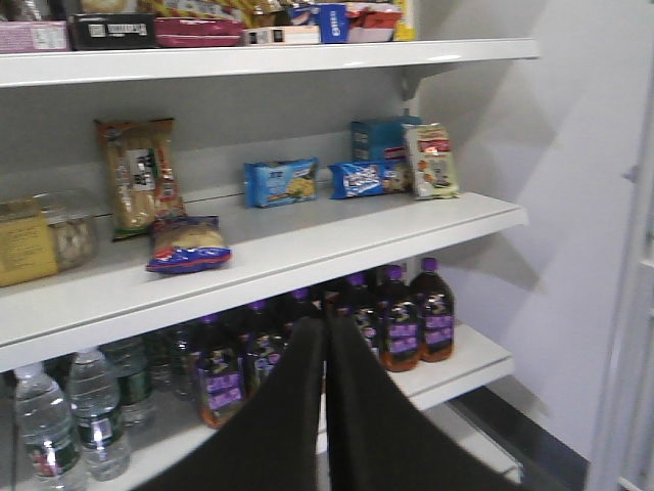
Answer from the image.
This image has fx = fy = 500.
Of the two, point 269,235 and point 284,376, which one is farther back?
point 269,235
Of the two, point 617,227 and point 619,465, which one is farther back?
point 617,227
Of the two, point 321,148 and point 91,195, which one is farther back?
point 321,148
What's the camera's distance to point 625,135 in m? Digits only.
0.957
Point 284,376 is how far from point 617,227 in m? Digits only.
1.094
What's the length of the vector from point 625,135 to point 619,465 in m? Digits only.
0.581
